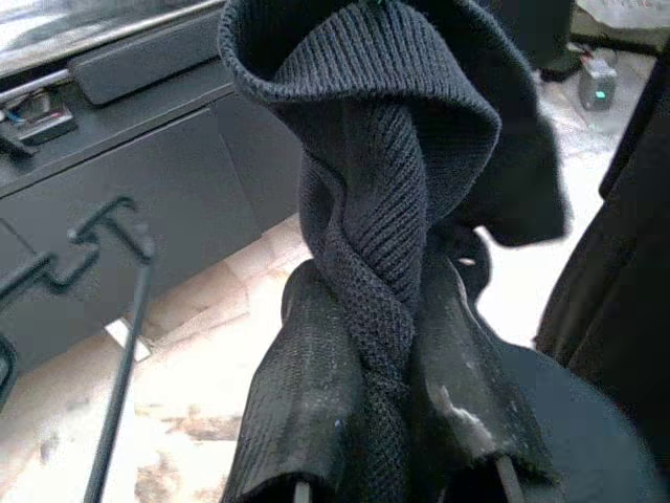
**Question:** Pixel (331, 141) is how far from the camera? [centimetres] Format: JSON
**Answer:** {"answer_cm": 6.9}

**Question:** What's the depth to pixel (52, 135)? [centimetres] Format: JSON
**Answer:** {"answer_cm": 69.2}

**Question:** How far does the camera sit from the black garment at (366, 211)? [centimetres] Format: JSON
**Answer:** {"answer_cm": 6.4}

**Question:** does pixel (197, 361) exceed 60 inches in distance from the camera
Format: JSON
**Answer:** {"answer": false}

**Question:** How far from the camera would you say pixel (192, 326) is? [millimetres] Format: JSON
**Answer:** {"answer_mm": 1040}

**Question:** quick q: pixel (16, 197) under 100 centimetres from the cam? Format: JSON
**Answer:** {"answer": true}

